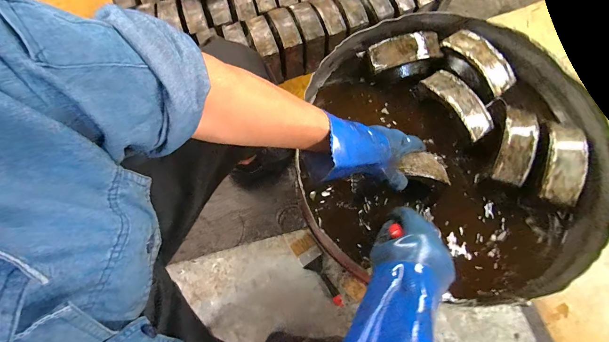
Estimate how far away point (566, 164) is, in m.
0.513
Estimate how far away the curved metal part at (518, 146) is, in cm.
54.6
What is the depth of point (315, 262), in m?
0.796
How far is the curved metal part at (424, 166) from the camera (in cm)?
52.4
